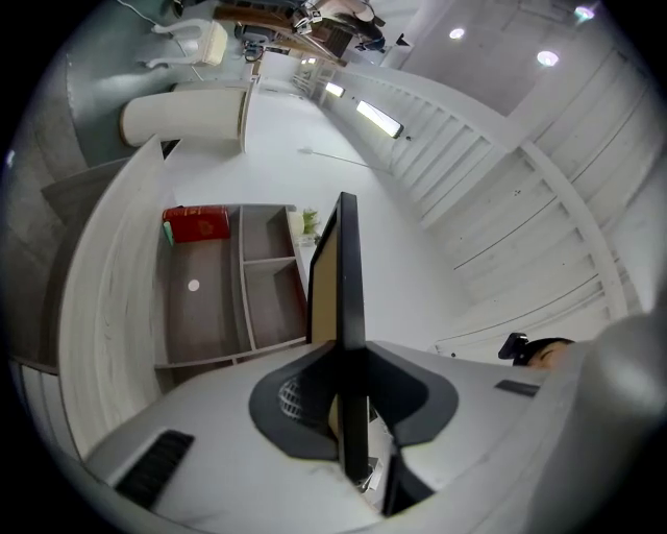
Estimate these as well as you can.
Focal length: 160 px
Between the point at 195,243 and the point at 447,294, the more distant from the lens is the point at 447,294.
The point at 446,275 is at a depth of 139 cm.
The point at 424,308 is at a depth of 102 cm.
The camera sees the point at 421,242 at a depth of 146 cm.
The z-distance from the camera to the point at 326,195 is 117 cm.
